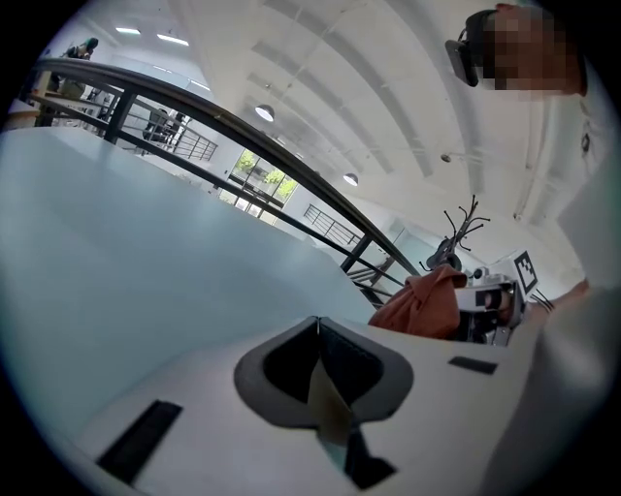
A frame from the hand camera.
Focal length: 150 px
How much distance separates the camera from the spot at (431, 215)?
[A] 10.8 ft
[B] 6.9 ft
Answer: A
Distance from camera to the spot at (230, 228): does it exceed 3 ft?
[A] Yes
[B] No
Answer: B
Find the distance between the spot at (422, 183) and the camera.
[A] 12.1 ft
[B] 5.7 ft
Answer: A
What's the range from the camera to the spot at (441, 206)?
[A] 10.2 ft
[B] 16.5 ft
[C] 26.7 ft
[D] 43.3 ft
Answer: A
